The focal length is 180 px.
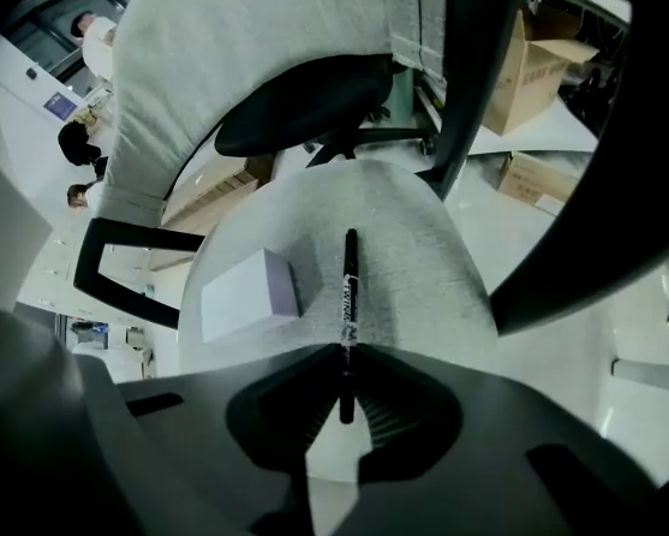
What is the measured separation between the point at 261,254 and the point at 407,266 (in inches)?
4.92

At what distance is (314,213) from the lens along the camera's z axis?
0.191 metres

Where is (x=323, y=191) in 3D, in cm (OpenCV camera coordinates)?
(-1.3, -8.7, 19.5)

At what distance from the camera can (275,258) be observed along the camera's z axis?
0.546 feet

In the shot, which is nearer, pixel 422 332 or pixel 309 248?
pixel 422 332

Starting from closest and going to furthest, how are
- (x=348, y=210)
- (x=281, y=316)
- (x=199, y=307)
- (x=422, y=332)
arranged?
1. (x=422, y=332)
2. (x=281, y=316)
3. (x=348, y=210)
4. (x=199, y=307)

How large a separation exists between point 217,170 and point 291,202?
110.9 centimetres

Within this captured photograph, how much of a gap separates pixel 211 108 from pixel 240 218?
0.603ft

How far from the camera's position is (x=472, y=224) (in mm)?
479

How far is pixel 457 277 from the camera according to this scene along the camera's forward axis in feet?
0.376

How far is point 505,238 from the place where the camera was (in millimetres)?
427

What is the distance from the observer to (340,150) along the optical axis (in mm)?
594

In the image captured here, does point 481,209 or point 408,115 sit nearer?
point 481,209

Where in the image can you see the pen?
(348,287)

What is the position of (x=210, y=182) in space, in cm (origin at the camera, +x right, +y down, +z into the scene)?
(-76.8, -51.3, 92.6)

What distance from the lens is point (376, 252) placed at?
0.147 meters

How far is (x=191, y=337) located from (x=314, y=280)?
235 mm

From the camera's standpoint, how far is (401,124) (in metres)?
0.676
